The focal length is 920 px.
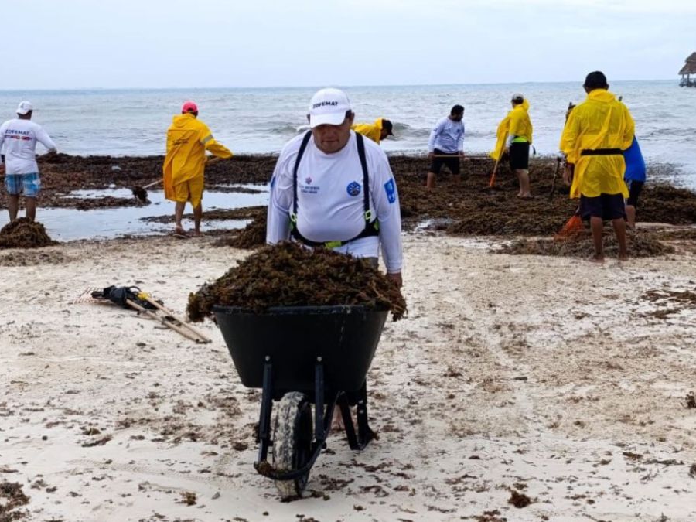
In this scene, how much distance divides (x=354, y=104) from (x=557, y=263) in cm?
6593

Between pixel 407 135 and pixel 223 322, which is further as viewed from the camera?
pixel 407 135

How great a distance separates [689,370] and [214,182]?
14.2 m

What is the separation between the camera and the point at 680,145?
91.9 feet

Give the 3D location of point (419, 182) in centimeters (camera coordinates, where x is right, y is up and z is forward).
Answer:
(136, 149, 1765)

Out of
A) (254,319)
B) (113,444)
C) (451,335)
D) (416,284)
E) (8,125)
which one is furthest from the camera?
(8,125)

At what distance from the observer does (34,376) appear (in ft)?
18.0

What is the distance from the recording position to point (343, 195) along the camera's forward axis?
13.5 ft

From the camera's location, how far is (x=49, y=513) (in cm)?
360

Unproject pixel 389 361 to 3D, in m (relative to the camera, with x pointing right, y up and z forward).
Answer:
(0.27, -0.65, 5.97)

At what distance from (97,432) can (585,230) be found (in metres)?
6.88

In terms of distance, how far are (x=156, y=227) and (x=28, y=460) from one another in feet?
28.4

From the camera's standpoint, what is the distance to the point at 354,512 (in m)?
3.65

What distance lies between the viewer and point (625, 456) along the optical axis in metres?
4.19

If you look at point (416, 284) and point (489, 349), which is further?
point (416, 284)

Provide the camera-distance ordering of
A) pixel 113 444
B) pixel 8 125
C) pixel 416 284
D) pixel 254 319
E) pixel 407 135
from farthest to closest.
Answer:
pixel 407 135
pixel 8 125
pixel 416 284
pixel 113 444
pixel 254 319

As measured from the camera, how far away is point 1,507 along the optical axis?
362 centimetres

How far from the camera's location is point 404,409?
5010mm

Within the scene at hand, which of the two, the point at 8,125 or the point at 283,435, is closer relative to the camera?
the point at 283,435

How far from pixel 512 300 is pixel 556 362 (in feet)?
5.69

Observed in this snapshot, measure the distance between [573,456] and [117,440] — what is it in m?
2.16

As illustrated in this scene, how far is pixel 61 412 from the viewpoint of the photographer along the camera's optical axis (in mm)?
4846

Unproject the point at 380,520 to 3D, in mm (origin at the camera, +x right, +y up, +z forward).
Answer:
(127, -1005, 3569)
